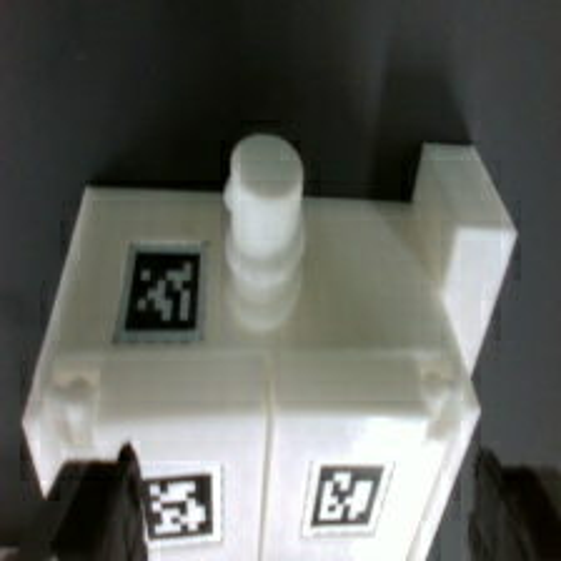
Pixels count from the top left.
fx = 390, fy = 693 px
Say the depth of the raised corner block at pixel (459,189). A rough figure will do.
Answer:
About 13 centimeters
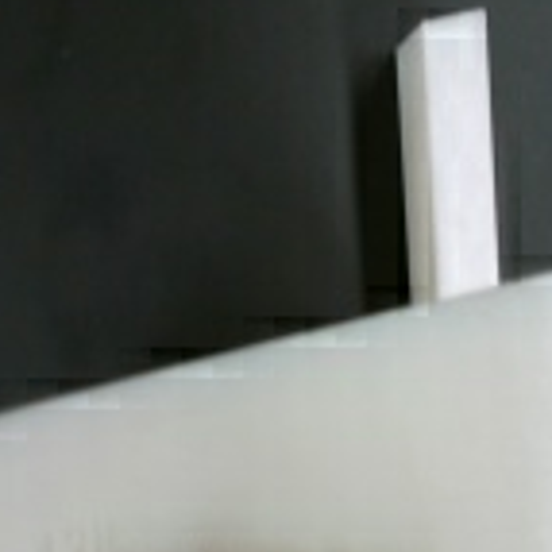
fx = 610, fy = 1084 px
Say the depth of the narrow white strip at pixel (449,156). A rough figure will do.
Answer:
About 19 centimeters
